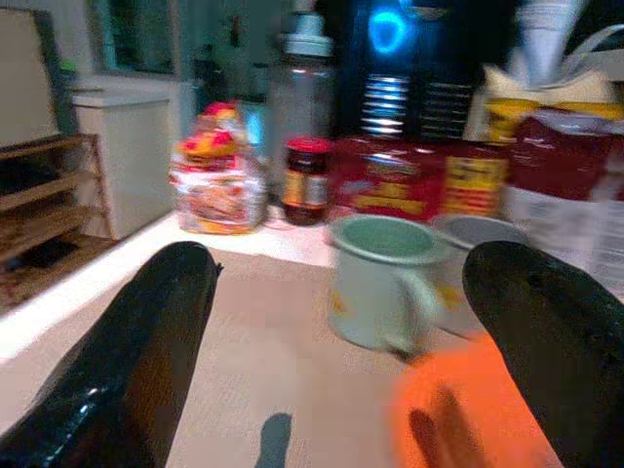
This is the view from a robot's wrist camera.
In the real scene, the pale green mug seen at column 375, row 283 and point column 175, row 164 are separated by twelve inches, point to point.
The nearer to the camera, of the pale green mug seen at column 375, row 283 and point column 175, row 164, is the pale green mug seen at column 375, row 283.
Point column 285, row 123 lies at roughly twenty-one inches from the camera.
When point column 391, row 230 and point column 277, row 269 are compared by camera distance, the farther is point column 277, row 269.
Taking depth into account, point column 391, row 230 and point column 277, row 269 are five inches apart.
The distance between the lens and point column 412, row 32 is twenty-one inches.
